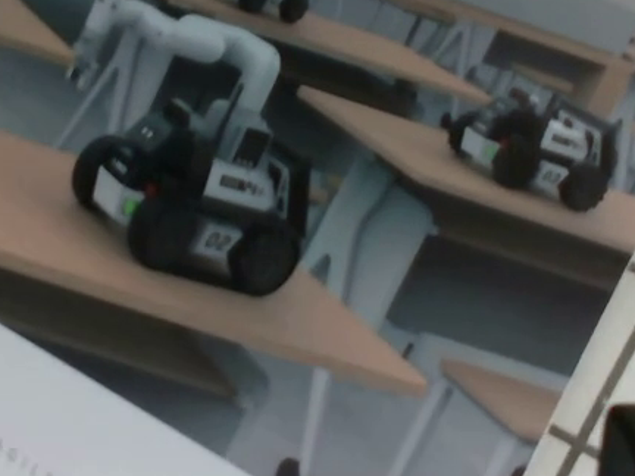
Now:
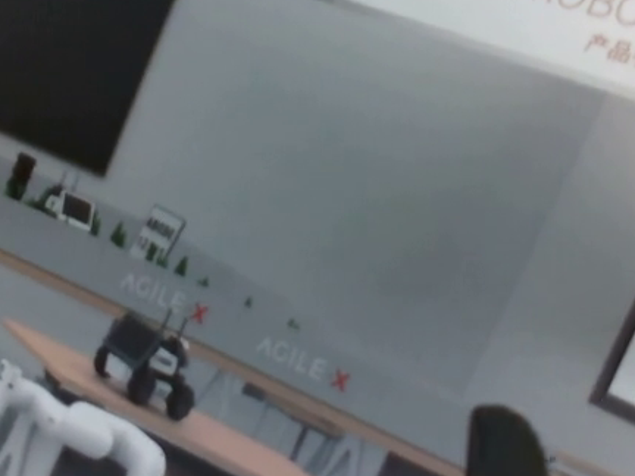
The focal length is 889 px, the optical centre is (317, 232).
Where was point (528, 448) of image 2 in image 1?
on the gripper
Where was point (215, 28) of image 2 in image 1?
out of view
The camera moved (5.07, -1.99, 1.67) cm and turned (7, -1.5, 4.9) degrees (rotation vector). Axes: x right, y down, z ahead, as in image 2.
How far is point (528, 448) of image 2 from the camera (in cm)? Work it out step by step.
In image 1: it moves with the camera, so can't triangulate
Depth ≈ 10.2 cm
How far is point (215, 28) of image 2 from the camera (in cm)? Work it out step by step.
In image 1: out of view, so can't triangulate
Depth ≈ 21.1 cm
